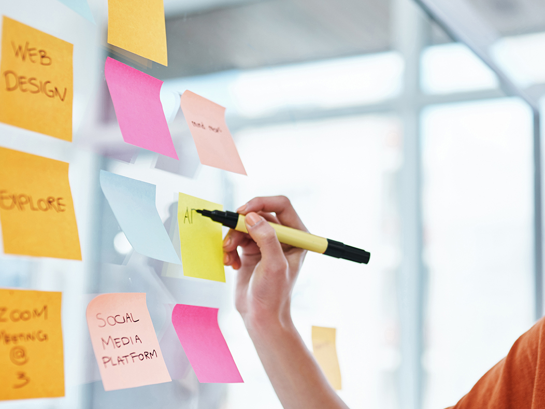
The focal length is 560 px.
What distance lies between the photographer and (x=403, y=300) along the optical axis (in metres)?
1.11

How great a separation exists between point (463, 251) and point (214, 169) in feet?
3.45

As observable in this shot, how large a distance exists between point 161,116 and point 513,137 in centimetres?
124

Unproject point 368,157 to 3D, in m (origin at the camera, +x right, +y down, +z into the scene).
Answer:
(0.16, -0.08, 0.94)

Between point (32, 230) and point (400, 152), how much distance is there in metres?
0.90

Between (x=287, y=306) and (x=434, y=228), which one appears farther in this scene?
(x=434, y=228)

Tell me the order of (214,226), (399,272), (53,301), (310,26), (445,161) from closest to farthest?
(53,301) < (214,226) < (310,26) < (399,272) < (445,161)

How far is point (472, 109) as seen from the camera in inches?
55.2

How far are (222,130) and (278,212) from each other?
0.11m

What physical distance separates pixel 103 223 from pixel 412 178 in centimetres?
86

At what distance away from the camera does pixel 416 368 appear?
3.93 feet

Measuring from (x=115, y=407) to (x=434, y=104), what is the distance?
109cm

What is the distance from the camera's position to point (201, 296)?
0.54 meters

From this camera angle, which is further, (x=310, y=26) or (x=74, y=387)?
(x=310, y=26)

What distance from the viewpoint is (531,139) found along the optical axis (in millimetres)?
1525

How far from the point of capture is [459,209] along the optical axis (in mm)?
1383

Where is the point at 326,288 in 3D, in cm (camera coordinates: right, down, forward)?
(8, 12, 78)

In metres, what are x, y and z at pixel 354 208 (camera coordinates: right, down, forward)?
(0.13, 0.01, 0.88)

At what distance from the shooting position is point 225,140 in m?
0.56

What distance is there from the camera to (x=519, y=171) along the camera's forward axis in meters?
1.51

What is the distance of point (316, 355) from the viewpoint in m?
0.70

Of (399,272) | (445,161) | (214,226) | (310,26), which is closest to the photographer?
(214,226)

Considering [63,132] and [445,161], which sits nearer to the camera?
[63,132]
